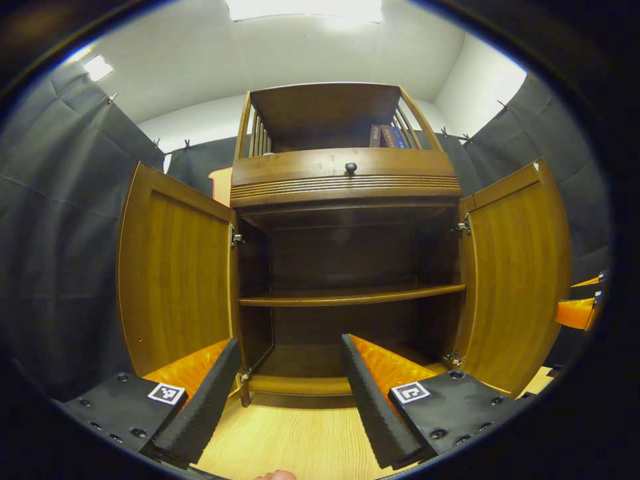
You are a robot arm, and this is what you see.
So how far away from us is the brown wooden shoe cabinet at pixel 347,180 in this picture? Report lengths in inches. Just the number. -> 17.9
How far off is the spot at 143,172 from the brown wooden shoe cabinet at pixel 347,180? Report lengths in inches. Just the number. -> 15.4
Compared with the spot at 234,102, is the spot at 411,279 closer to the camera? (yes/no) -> yes
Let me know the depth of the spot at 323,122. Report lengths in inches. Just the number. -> 31.5
